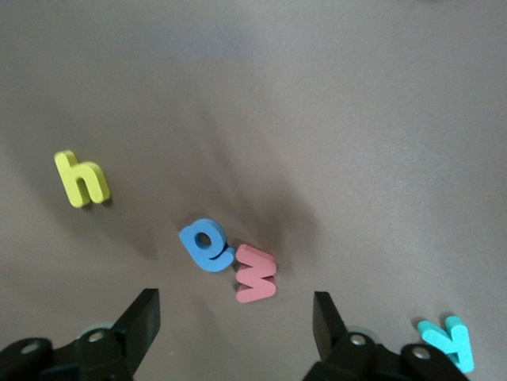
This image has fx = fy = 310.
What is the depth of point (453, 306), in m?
0.181
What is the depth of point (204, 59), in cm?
16.4
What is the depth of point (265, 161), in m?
0.173
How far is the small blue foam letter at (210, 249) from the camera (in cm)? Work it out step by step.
Physical size ≈ 3.3 cm
Opposite edges: (194, 222), (222, 269)
Size in the image = √((222 - 194)² + (269 - 222)²) = 55 px
Depth = focal length · physical size / size in the image = 310 · 3.3 / 55 = 18.6 cm
